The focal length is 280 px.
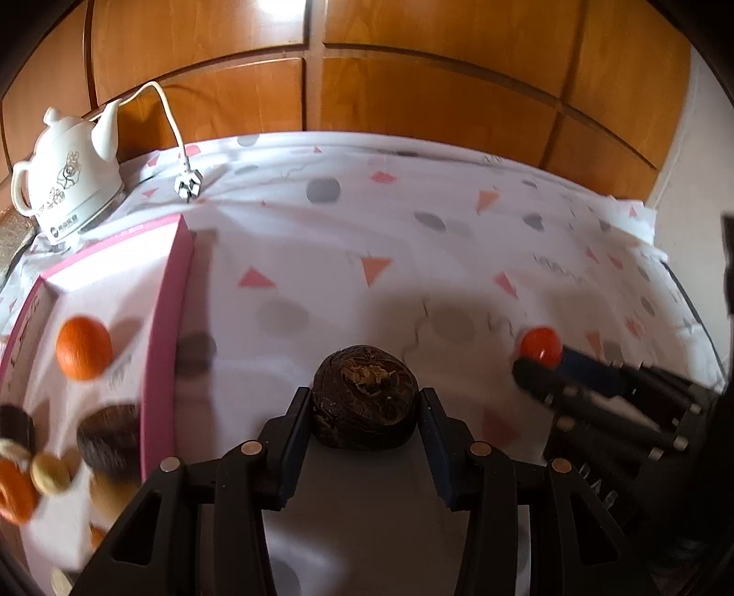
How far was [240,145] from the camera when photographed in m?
0.284

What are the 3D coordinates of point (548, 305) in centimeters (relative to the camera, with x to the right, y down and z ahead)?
(14.7, -1.2, 18.9)

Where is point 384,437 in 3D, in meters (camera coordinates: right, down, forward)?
(0.008, 0.044, 0.099)

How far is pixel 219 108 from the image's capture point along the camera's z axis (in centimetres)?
26.7

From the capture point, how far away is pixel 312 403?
0.351 feet

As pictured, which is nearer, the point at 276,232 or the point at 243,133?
the point at 276,232

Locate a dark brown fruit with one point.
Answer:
[364,396]

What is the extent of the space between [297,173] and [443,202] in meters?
0.157

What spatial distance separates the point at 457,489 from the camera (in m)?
0.064

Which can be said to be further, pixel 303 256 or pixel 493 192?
pixel 493 192

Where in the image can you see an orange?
(83,349)

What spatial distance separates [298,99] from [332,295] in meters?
0.305

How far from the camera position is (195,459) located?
0.098 metres

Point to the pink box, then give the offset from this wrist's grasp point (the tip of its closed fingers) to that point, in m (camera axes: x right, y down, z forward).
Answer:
[161, 321], offset (-0.100, -0.034, -0.017)

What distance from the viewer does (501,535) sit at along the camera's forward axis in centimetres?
4.4

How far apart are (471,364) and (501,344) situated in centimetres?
2.9

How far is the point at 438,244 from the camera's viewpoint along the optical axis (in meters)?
0.216

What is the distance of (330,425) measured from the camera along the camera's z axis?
10.0cm

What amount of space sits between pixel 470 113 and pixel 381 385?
1.309 ft
